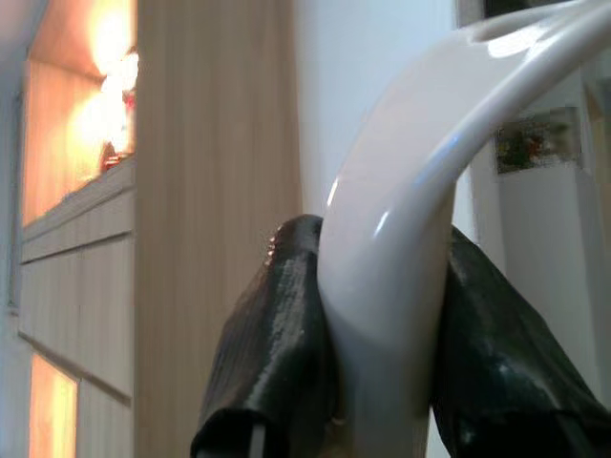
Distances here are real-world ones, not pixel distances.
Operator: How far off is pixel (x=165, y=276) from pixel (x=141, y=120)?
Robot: about 32.6 cm
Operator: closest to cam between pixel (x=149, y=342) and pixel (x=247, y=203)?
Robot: pixel (x=149, y=342)
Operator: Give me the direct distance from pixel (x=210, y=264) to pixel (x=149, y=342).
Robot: about 20.0 cm
